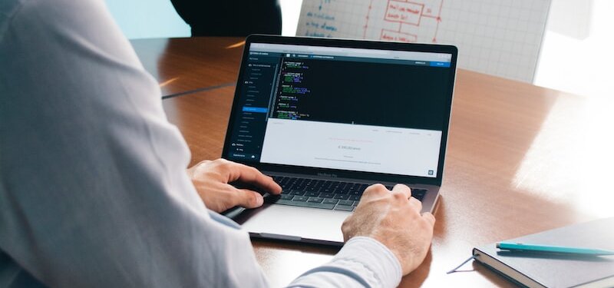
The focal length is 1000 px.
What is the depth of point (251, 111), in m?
1.354
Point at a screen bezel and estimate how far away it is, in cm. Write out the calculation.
Location: (358, 46)
Opposite edges: (233, 101), (450, 113)
Size in the image = √((450 - 233)² + (113 - 101)²) = 217 px
Real size ≈ 28.9 cm
Distance from the camera = focal length × real size / size in the image = 1000 × 28.9 / 217 = 133.2 cm
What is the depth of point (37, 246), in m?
0.877
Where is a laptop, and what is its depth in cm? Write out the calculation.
Location: (338, 127)
Opposite edges: (227, 215), (453, 77)
Size in the image = √((453 - 227)² + (215 - 77)²) = 265 px
Real size ≈ 35.1 cm
Distance from the camera = focal length × real size / size in the image = 1000 × 35.1 / 265 = 132.5 cm
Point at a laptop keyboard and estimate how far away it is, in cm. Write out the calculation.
Location: (324, 193)
Opposite edges: (269, 197), (424, 196)
Size in the image = √((424 - 269)² + (197 - 196)²) = 155 px
Real size ≈ 19.7 cm
Distance from the camera = focal length × real size / size in the image = 1000 × 19.7 / 155 = 127.1 cm
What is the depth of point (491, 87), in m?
1.787
